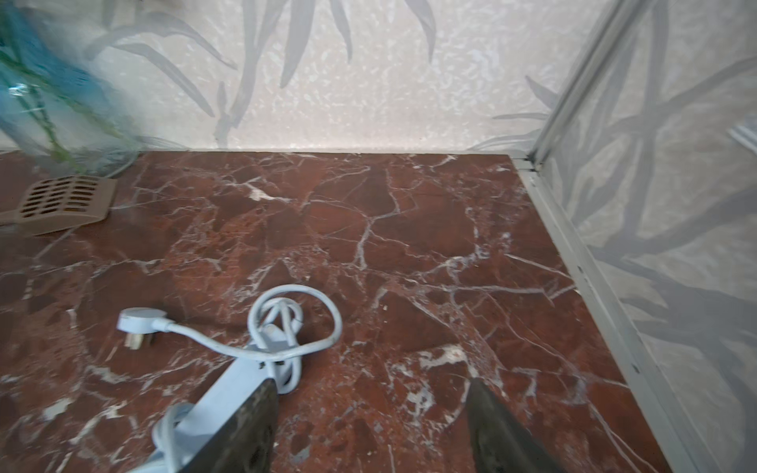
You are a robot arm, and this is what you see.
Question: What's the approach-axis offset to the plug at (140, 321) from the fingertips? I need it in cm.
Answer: about 14.3 centimetres

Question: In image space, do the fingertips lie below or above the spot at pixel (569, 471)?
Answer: above

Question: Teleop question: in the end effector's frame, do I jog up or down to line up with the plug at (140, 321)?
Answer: down

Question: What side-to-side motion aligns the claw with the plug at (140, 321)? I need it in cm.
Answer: 23.6 centimetres left

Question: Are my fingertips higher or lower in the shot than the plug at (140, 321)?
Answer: lower

